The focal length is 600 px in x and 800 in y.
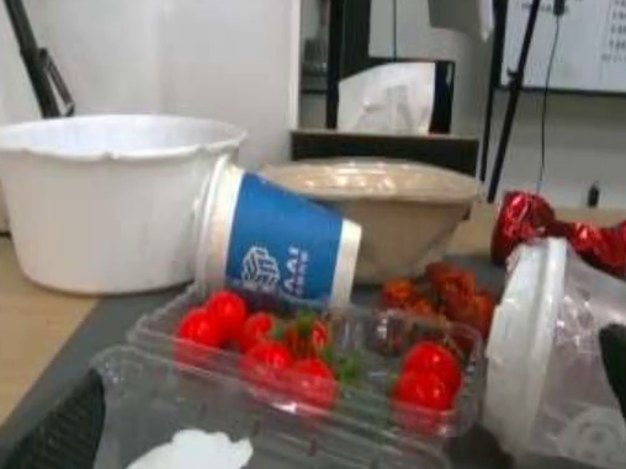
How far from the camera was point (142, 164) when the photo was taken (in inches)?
17.53

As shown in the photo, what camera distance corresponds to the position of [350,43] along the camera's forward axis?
1.006 meters

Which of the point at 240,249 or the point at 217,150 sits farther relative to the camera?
the point at 217,150

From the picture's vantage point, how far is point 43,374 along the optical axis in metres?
0.362

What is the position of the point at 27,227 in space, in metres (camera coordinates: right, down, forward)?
(-0.223, -0.004, 0.467)

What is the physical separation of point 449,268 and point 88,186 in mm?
278

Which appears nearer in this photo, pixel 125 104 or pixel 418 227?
pixel 418 227

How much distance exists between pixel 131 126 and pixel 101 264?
20.2 centimetres

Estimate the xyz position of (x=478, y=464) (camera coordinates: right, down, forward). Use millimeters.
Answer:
(84, 87, 296)

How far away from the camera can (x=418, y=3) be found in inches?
107.73

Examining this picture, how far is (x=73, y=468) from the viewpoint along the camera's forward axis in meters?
0.101

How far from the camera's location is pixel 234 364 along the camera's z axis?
0.315 metres

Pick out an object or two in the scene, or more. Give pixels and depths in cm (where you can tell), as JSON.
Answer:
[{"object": "tipped clear lidded cup", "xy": [569, 361]}, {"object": "toppled blue paper cup", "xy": [281, 243], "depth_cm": 43.5}]

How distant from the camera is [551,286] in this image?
27.3 centimetres

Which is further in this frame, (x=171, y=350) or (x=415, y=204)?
(x=415, y=204)

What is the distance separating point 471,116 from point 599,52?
55.1cm

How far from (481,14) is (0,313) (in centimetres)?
109.1

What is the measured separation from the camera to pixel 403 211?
0.486 meters
